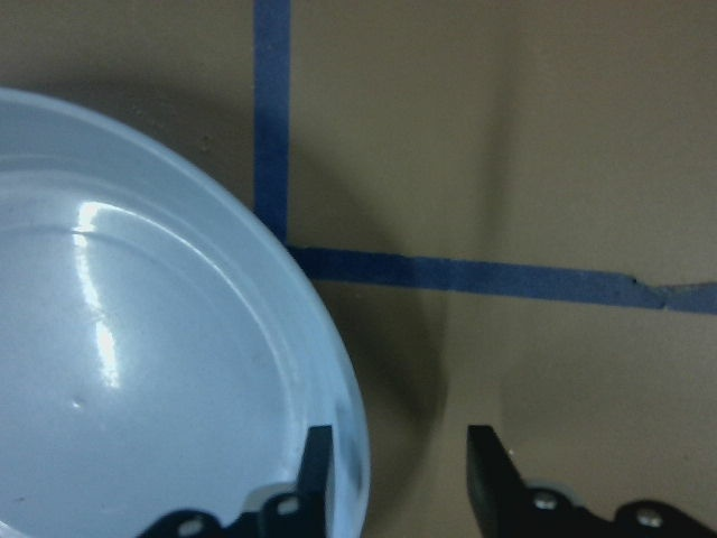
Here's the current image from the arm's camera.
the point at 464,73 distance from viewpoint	134 mm
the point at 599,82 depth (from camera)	132 mm
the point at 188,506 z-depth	176 mm
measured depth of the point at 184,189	141 mm
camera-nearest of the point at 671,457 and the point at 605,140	the point at 605,140
